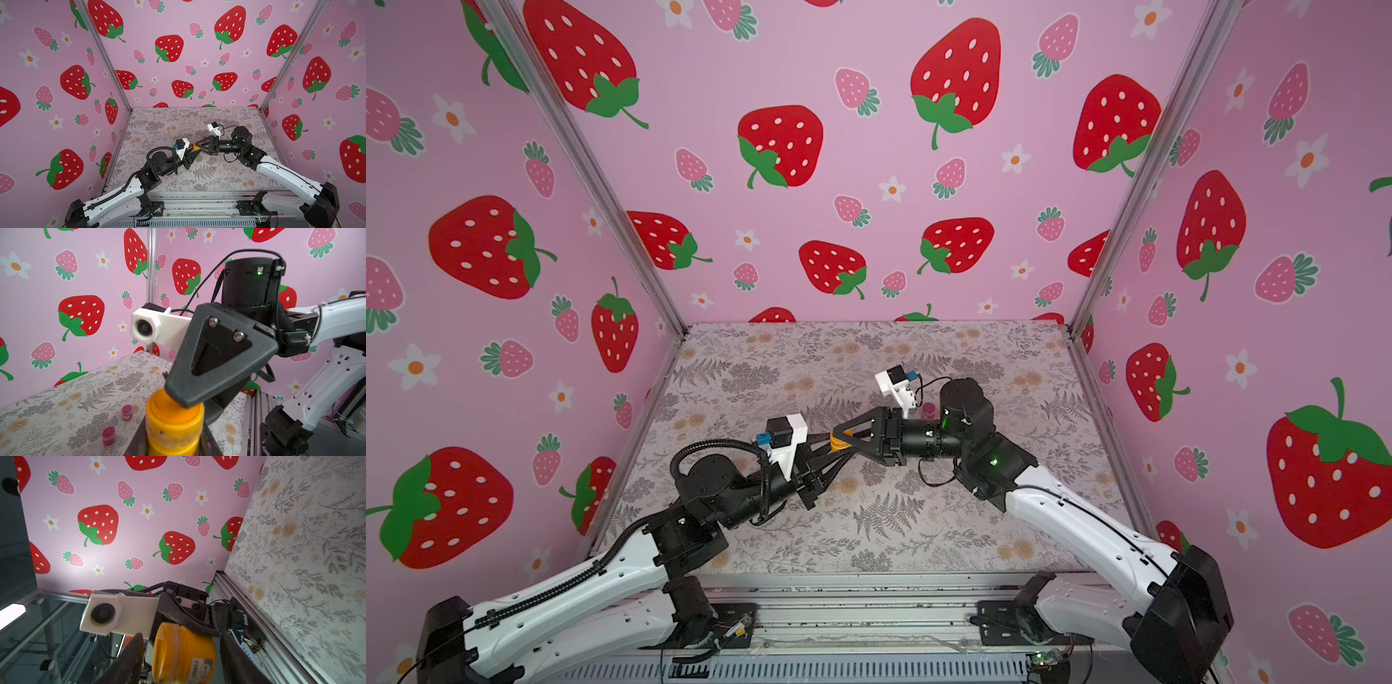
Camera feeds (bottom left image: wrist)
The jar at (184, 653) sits 2 centimeters from the gripper's fingertips.
